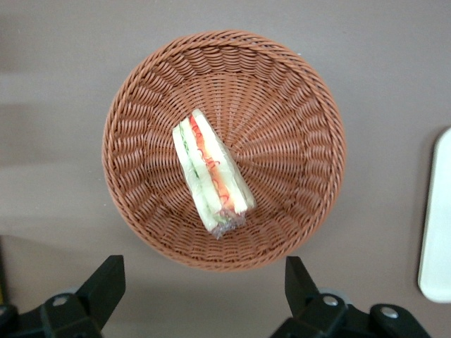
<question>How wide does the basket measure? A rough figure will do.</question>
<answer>29 cm</answer>
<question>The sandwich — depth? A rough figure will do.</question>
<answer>29 cm</answer>
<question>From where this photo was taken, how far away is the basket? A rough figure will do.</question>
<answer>37 cm</answer>
